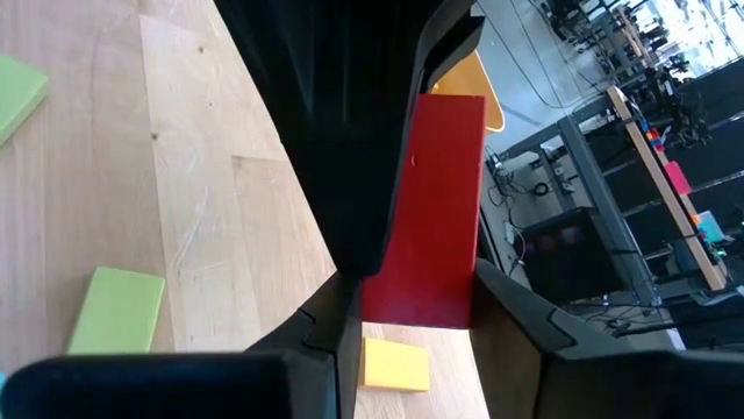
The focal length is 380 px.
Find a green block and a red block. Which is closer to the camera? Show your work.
Green block: at (114, 327), depth ≈ 15.9 cm
Red block: at (420, 290), depth ≈ 9.9 cm
Compare the depths: 9.9 < 15.9
Closer: red block
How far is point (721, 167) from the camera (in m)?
2.64
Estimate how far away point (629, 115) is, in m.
2.25
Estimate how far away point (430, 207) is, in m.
0.10
